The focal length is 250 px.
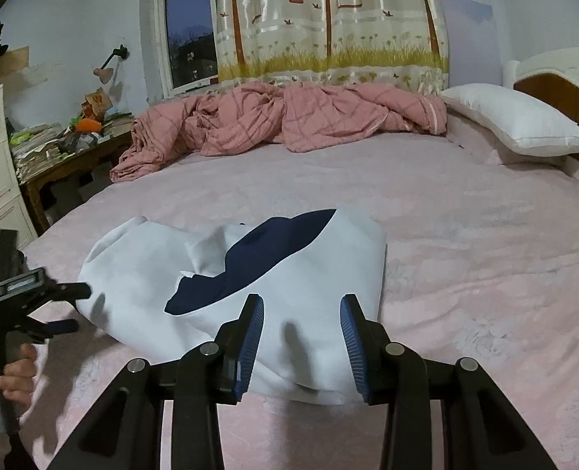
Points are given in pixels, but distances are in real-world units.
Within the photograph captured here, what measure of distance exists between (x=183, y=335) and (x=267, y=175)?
0.529 metres

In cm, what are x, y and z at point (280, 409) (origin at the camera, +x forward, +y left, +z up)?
(15.9, 0.9, -13.2)

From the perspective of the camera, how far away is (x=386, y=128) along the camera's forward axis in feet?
3.106

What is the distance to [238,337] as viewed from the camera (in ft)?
0.282

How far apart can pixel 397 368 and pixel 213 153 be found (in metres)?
1.073

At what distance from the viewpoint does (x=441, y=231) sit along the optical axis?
0.338 m

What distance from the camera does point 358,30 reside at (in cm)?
87.8

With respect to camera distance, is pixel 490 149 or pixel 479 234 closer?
pixel 479 234

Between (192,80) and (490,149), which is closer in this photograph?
(490,149)

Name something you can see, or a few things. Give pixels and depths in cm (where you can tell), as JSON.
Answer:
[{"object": "pink bed sheet", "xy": [487, 246], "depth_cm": 28.2}, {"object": "cluttered wooden desk", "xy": [64, 152]}, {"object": "crumpled pink quilt", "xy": [277, 123], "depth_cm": 97.9}, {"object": "white pillow", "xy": [516, 123]}]

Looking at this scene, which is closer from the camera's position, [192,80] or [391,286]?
[391,286]

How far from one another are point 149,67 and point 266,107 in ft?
3.791

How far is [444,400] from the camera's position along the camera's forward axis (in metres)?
0.058

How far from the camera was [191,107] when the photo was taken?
1.044 meters

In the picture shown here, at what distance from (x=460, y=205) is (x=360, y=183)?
0.742 ft

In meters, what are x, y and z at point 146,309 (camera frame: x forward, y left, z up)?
(0.219, 0.145, -0.075)

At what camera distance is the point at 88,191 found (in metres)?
1.366

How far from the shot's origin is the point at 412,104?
2.892 ft
